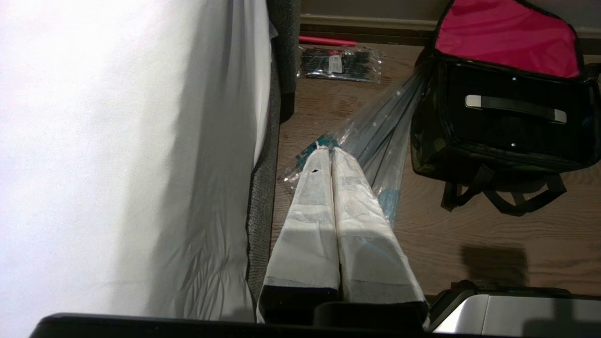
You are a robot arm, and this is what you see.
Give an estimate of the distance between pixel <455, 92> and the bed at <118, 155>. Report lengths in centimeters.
64.8 centimetres
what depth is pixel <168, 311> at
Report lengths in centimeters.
16.1 centimetres
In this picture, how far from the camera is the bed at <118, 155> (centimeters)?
15.1 centimetres
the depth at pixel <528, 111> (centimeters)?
58.6 centimetres
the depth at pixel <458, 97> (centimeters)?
61.6 centimetres
